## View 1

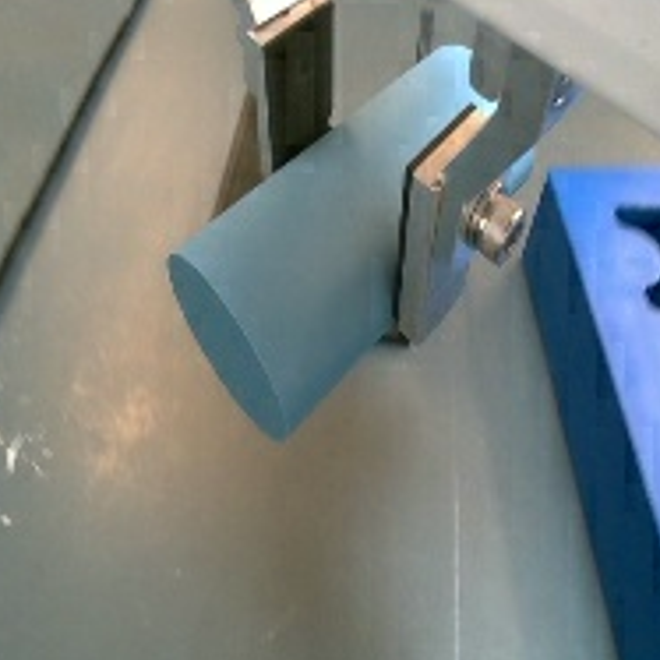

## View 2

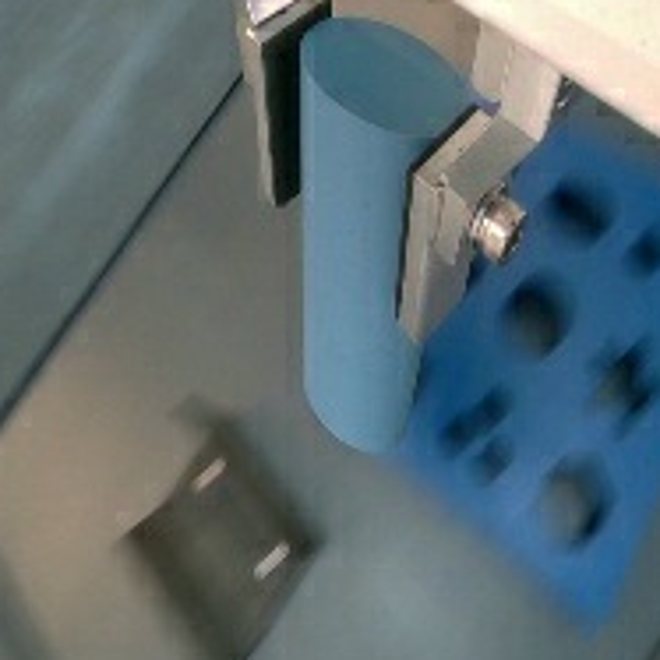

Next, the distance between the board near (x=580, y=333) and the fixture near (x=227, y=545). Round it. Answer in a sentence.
The distance is about 0.29 metres.
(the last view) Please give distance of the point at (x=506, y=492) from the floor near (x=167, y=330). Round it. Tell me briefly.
About 0.31 metres.
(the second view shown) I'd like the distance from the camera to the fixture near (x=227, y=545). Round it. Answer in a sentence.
It's roughly 0.45 metres from the lens.
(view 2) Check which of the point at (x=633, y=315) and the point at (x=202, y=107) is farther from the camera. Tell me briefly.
The point at (x=202, y=107), by depth.
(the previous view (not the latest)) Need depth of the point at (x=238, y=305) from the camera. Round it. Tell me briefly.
Roughly 0.12 metres from the viewpoint.
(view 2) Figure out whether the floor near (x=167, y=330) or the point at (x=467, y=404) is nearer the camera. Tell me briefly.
Should be the point at (x=467, y=404).
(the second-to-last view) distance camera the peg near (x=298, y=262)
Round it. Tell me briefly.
Maybe 0.13 metres.
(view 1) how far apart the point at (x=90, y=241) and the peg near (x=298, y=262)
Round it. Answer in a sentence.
It comes to 0.23 metres.
